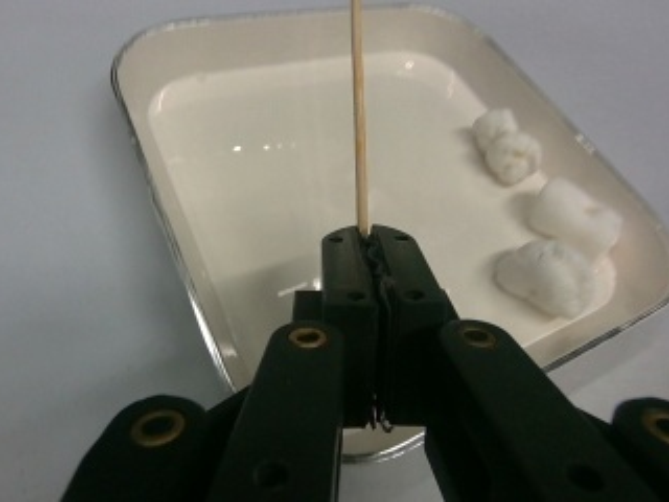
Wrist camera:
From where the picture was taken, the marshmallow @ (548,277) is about 5.4 inches away.
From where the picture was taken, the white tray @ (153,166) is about 5.0 inches away.
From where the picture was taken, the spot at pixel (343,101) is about 7.0 inches away.
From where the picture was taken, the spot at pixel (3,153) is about 5.3 inches away.
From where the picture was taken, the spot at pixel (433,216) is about 6.1 inches away.
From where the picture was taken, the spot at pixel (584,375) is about 5.4 inches away.
